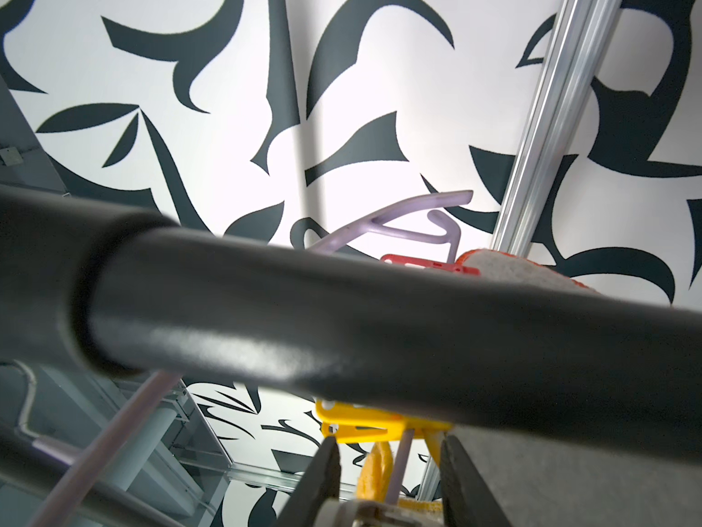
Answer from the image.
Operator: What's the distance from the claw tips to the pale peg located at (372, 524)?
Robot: 1.1 inches
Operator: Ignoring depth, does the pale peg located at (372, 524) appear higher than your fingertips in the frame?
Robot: no
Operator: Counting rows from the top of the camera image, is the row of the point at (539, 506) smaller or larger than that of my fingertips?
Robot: larger
